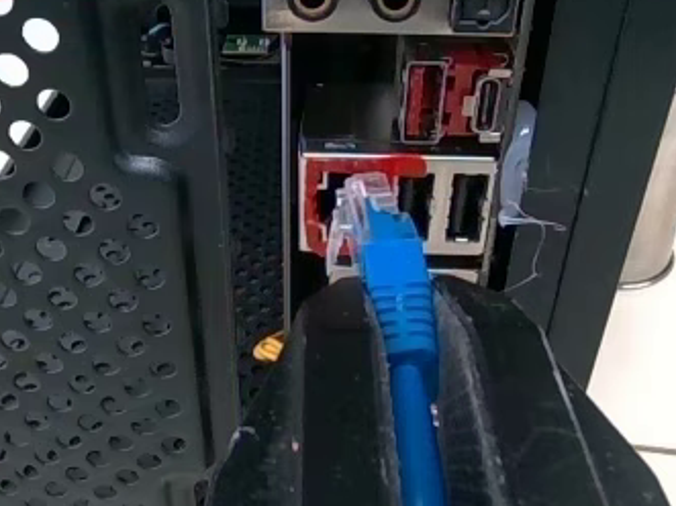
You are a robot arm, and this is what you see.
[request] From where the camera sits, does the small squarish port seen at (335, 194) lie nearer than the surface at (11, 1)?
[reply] Nope
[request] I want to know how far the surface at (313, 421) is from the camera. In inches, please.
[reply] That's 2.7 in.
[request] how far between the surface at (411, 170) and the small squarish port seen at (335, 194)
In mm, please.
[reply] It comes to 13 mm.
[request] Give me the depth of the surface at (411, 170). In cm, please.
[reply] The camera is 13.4 cm from the surface at (411, 170).
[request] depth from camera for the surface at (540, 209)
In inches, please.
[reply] Close to 5.5 in.
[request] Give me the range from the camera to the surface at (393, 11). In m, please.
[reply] That's 0.119 m.
